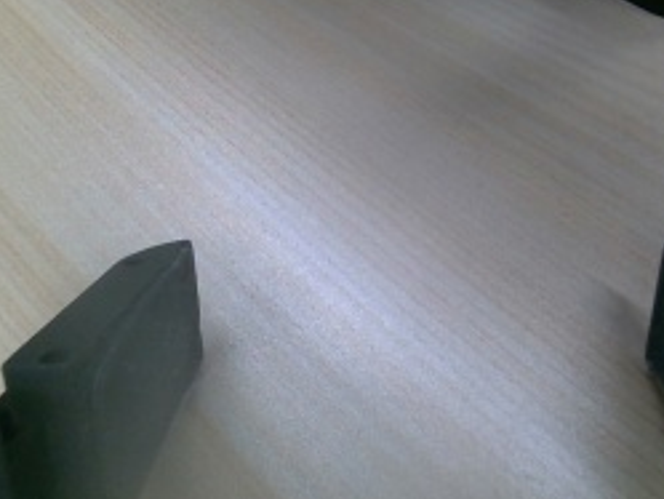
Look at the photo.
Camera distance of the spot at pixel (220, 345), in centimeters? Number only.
10.5
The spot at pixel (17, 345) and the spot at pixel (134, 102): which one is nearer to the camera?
spot at pixel (17, 345)
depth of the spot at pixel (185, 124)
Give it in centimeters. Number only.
13.0
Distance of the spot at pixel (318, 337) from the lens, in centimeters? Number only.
10.5
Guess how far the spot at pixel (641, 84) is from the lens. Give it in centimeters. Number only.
12.7
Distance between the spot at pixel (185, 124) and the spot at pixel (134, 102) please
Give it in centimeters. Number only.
1.4
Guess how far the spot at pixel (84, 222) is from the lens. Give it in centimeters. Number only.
12.0
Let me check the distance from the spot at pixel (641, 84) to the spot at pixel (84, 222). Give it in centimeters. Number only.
12.5
